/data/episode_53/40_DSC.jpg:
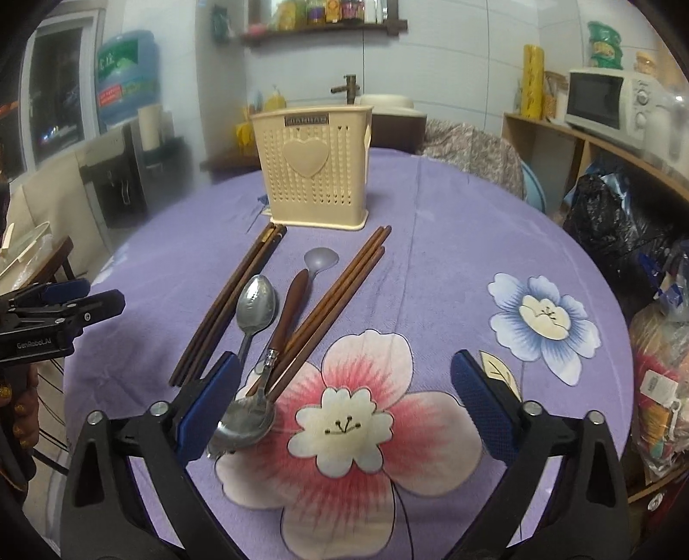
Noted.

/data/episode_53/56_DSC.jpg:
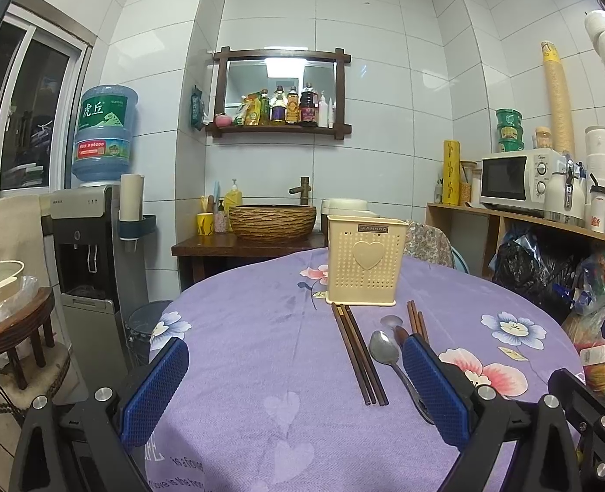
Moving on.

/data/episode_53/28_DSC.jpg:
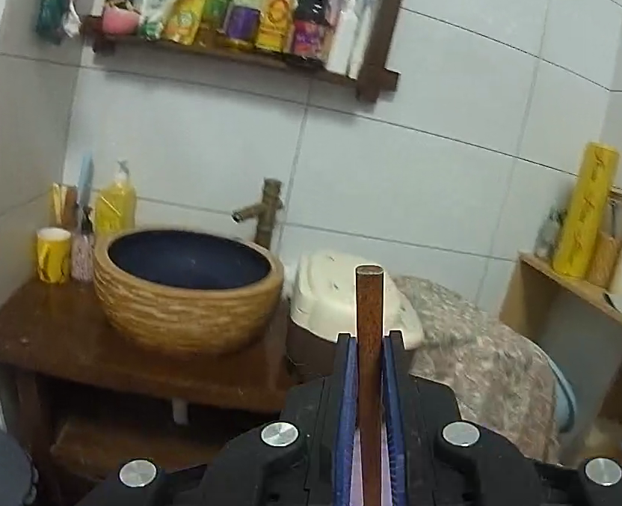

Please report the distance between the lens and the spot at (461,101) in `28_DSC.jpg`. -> 1.109 meters
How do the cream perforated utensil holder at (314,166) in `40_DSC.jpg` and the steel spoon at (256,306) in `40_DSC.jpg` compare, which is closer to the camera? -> the steel spoon
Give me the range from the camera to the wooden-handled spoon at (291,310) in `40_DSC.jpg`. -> 0.213 meters
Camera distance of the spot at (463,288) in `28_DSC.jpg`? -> 1.281 meters
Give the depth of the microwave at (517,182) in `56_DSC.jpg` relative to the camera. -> 0.825 meters
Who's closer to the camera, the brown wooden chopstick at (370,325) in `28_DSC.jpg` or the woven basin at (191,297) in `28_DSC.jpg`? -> the brown wooden chopstick
